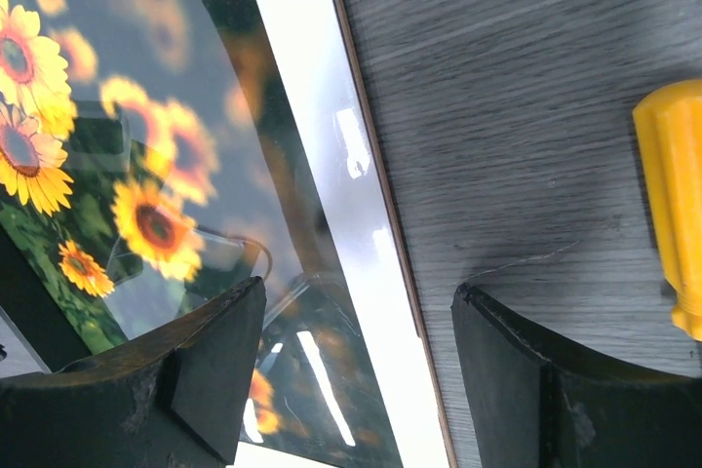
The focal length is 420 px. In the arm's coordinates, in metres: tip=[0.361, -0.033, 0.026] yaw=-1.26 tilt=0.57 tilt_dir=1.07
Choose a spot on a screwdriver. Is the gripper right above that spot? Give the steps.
Screwdriver: at (684, 114)
Going straight down, the gripper lands at: (371, 272)
Offset right in the image: about 0.077 m
Offset up in the image: about 0.068 m
Image right, in the arm's axes = (cos(yaw), sin(yaw)) = (cos(-1.26), sin(-1.26)) = (0.306, -0.952)
Image up, in the arm's axes = (-sin(yaw), cos(yaw)) = (0.952, 0.306)
Move = offset right * image right + offset up * image up = 0.077 * (0.306, -0.952) + 0.068 * (0.952, 0.306) = (0.088, -0.052) m
New position = tip + move = (0.361, -0.033) + (0.088, -0.052) = (0.449, -0.085) m
Length of the move = sqrt(0.088^2 + (-0.052)^2) = 0.102 m
Lined up (within 0.02 m)? 0.102 >= 0.02, so no
